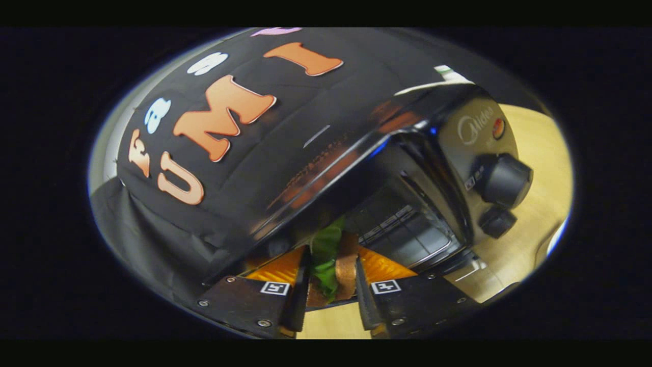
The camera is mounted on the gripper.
1. Say the depth of the surface at [301, 271]. I need it in mm.
Somewhere near 88 mm.
2. I need to know which of the surface at [314, 301] and the surface at [242, 299] is farther from the camera.
My answer is the surface at [314, 301].
3. Which is closer to where the photo was taken from, the surface at [286, 273] or the surface at [317, 309]?
Pretty sure it's the surface at [286, 273].
4. Do you think the surface at [317, 297] or the surface at [428, 287] is closer to the camera?
The surface at [428, 287] is closest.
